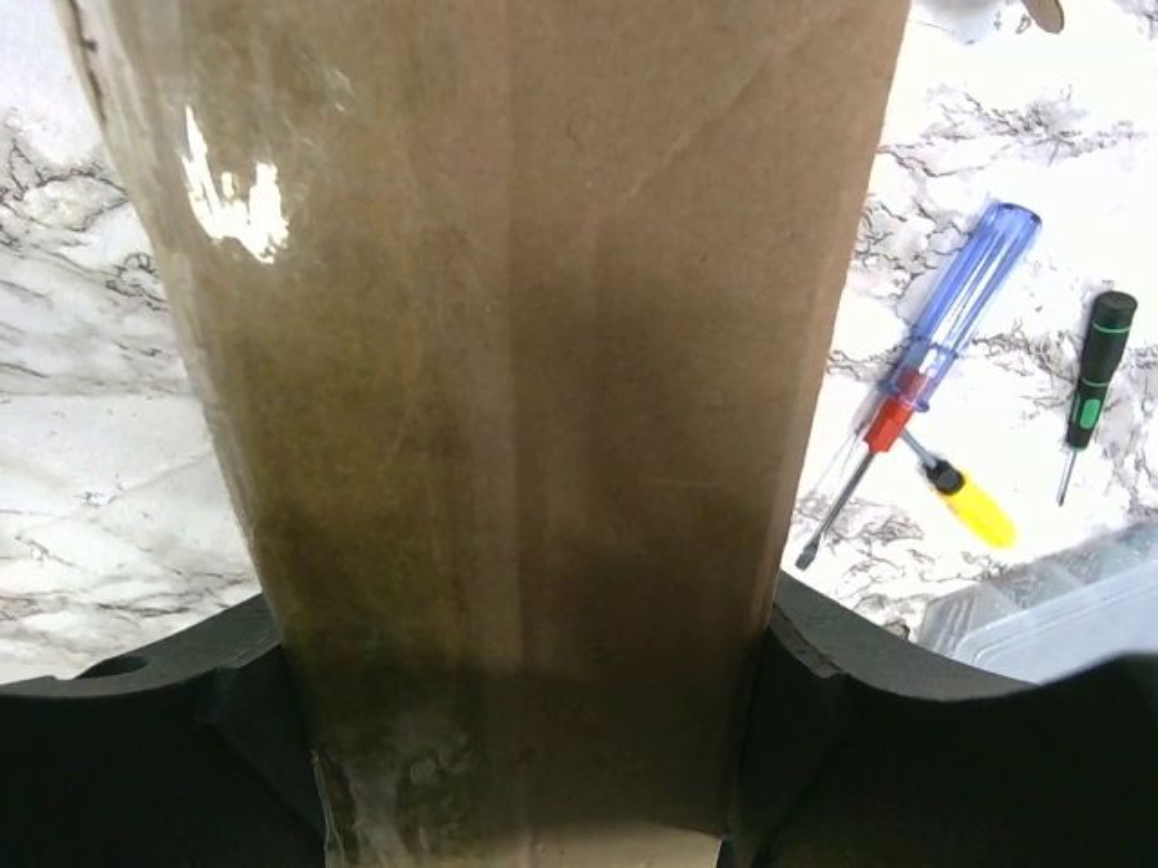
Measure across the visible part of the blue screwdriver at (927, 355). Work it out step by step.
Actual size ≈ 20.1 cm
Opposite edges: (796, 563), (1021, 207)
Apparent size = √((1021 - 796)² + (563 - 207)²) = 421 px
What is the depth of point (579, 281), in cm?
6.3
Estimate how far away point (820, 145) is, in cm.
5.9
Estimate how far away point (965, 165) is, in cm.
29.3
